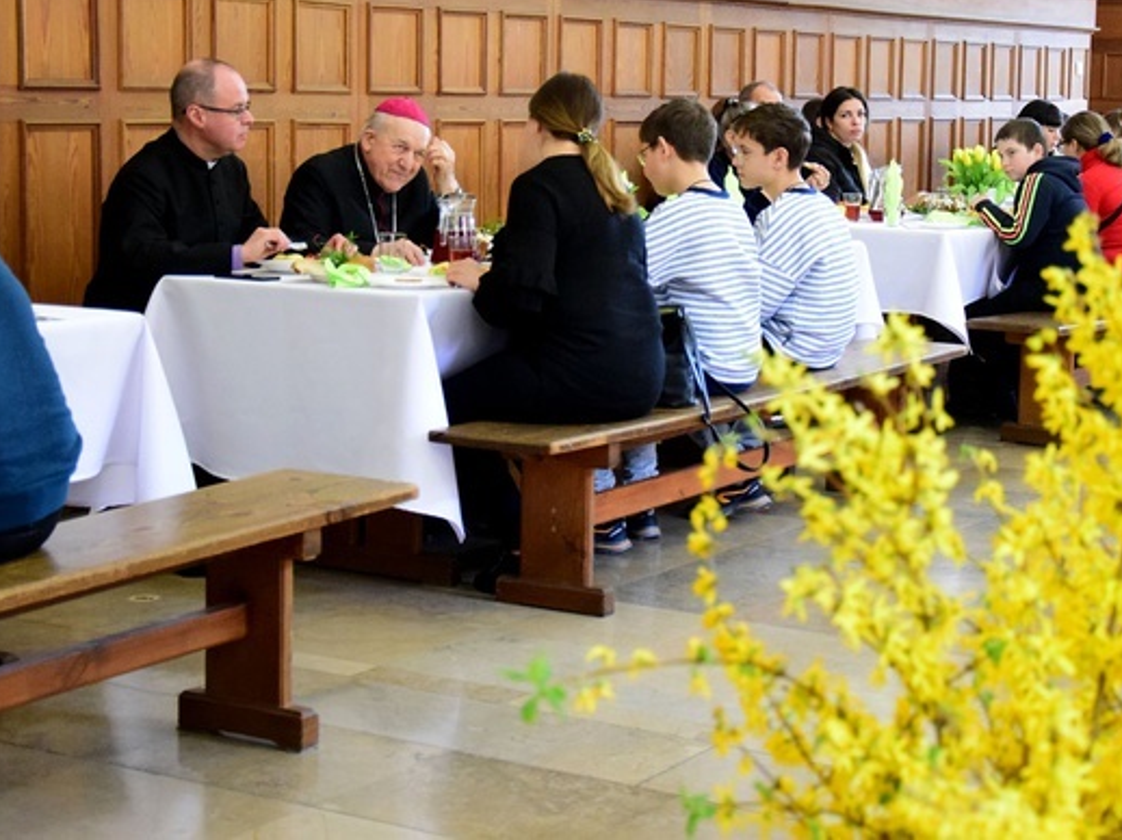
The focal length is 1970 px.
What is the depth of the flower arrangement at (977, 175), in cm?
932.0
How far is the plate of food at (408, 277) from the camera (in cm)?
555.1
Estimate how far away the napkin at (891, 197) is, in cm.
825.8
